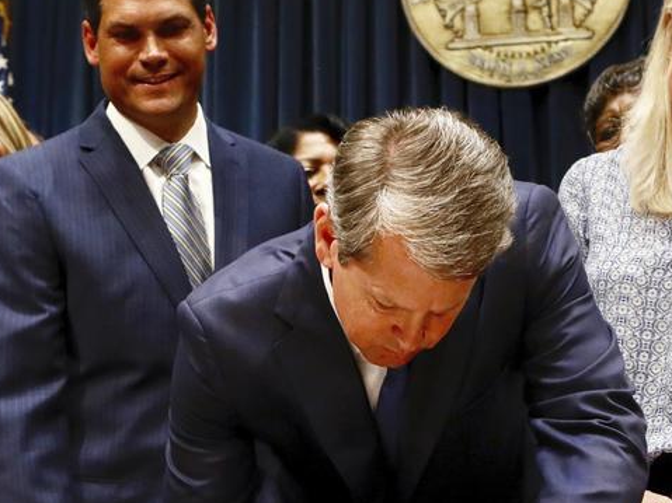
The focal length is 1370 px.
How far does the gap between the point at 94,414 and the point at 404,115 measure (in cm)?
88

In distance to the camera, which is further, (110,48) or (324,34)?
(324,34)

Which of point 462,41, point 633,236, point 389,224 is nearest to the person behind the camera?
point 389,224

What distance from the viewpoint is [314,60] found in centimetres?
503

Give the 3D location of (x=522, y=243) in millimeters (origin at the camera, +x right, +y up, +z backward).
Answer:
(259, 12, -1887)

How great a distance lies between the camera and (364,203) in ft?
5.43

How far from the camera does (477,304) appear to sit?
1877mm

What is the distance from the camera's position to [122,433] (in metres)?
2.29

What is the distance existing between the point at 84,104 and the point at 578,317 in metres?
3.61

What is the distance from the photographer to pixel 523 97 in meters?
4.79

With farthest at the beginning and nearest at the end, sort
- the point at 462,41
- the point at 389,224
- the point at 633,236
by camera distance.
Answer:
1. the point at 462,41
2. the point at 633,236
3. the point at 389,224

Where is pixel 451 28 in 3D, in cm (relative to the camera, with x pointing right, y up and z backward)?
(41, 79, -489)

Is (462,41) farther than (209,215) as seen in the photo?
Yes

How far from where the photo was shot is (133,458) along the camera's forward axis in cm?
228

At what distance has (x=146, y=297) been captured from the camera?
2341 mm

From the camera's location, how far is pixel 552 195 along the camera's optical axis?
6.37 ft

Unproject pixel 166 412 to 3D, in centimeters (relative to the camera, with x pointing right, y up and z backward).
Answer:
(-28, -27, -231)

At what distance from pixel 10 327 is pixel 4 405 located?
0.13 metres

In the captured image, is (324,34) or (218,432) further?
(324,34)

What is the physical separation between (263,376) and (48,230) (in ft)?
2.24

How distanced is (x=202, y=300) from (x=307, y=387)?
0.19 metres

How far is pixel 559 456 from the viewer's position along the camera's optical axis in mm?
1824

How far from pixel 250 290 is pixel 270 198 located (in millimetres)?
667
